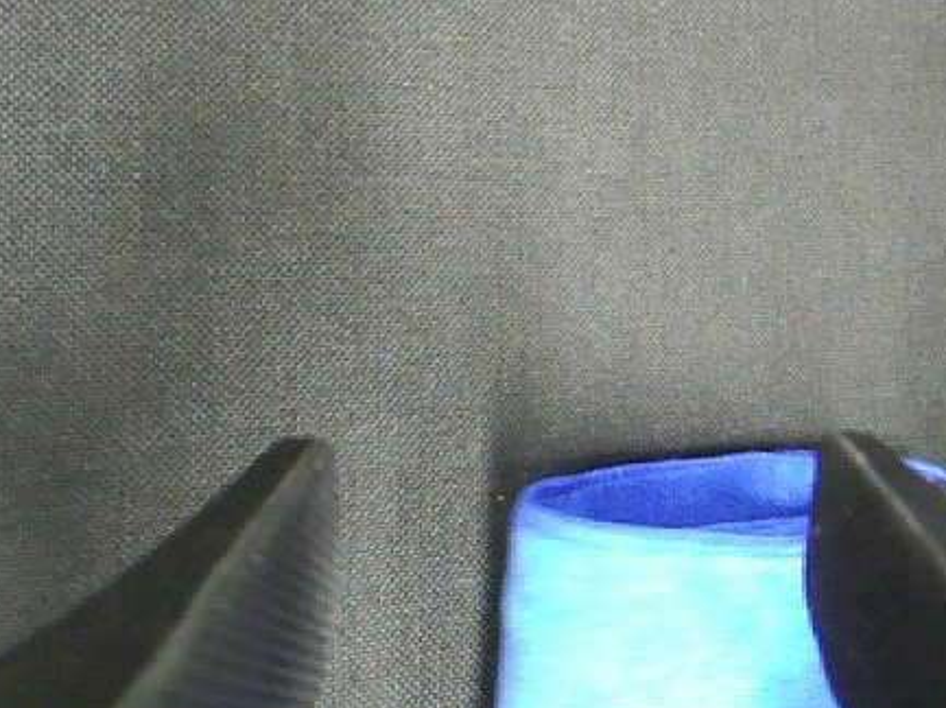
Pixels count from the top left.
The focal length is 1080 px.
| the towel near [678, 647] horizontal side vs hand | right |
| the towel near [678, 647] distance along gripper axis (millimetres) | 112 |
